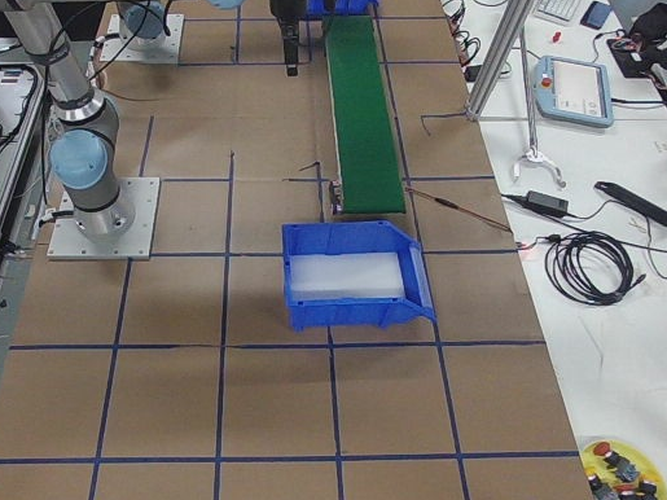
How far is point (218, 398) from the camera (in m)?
1.006
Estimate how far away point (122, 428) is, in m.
0.977
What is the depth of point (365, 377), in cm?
102.6
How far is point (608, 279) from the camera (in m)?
1.220
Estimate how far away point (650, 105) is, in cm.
154.5
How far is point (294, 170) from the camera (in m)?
1.314
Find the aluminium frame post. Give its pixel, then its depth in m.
(520, 4), 1.109 m
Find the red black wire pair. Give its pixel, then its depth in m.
(443, 202), 1.254 m
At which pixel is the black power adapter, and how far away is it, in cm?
(554, 205), 131.2 cm
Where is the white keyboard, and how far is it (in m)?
(561, 1), 1.770 m
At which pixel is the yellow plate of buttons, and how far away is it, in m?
(631, 494), 0.949 m
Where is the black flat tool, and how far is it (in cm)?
(652, 210), 131.9 cm
